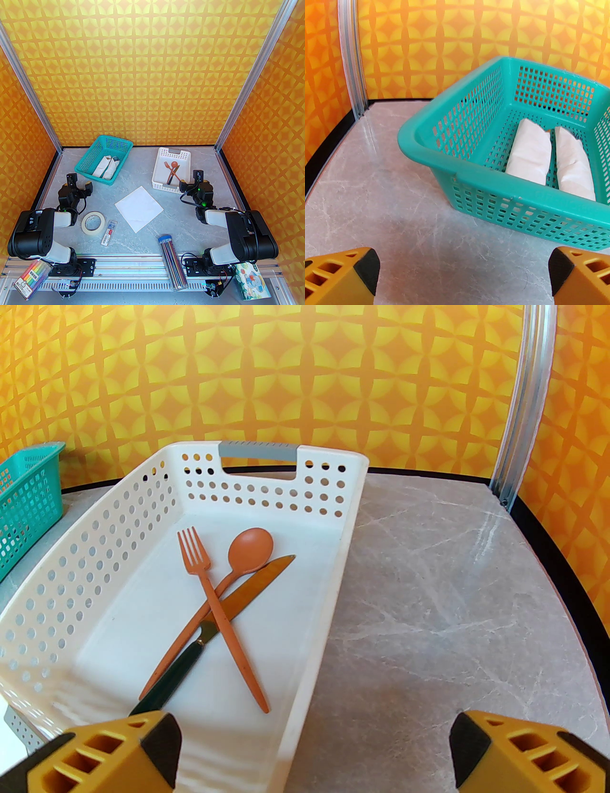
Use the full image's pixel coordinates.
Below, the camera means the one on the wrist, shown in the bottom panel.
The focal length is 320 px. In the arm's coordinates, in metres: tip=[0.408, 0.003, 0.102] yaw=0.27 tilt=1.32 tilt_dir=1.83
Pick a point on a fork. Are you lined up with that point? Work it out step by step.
Fork: at (233, 639)
Spot straight below the gripper: (307, 777)
Gap right in the picture ≈ -0.052 m
Gap up in the picture ≈ 0.093 m
Picture right, in the arm's axes = (cos(yaw), sin(yaw)) = (cos(0.27), sin(0.27)) = (0.964, 0.267)
Picture up, in the arm's axes = (-sin(yaw), cos(yaw)) = (-0.267, 0.964)
Move = gap right × picture right + gap up × picture up = -0.052 × (0.964, 0.267) + 0.093 × (-0.267, 0.964) = (-0.075, 0.076) m
New position = tip + move = (0.408, 0.003) + (-0.075, 0.076) = (0.333, 0.079) m
Distance to move = √((-0.075)² + 0.076²) = 0.107 m
Lined up (within 0.02 m)? 0.107 ≥ 0.02, so no
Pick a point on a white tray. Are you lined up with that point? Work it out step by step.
White tray: at (355, 496)
Spot straight below the gripper: (307, 777)
Gap right in the picture ≈ 0.029 m
Gap up in the picture ≈ 0.153 m
Picture right, in the arm's axes = (cos(yaw), sin(yaw)) = (cos(0.27), sin(0.27)) = (0.964, 0.267)
Picture up, in the arm's axes = (-sin(yaw), cos(yaw)) = (-0.267, 0.964)
Move = gap right × picture right + gap up × picture up = 0.029 × (0.964, 0.267) + 0.153 × (-0.267, 0.964) = (-0.013, 0.155) m
New position = tip + move = (0.408, 0.003) + (-0.013, 0.155) = (0.395, 0.158) m
Distance to move = √((-0.013)² + 0.155²) = 0.156 m
Lined up (within 0.02 m)? 0.156 ≥ 0.02, so no
